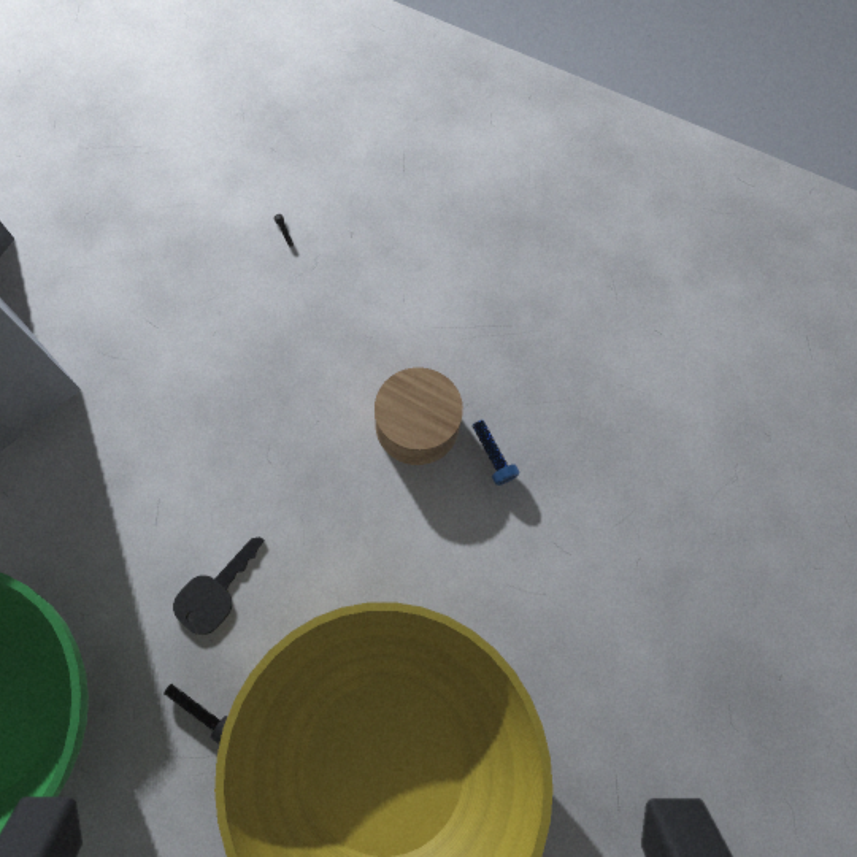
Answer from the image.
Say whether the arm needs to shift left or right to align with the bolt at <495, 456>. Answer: right
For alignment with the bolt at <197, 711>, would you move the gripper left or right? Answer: left
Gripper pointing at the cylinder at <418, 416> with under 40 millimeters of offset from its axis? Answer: yes
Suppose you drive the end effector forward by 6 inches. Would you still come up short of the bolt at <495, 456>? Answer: yes
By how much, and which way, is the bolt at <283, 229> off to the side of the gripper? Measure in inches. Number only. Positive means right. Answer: -1.8
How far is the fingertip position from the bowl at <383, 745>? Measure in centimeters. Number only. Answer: 18.3
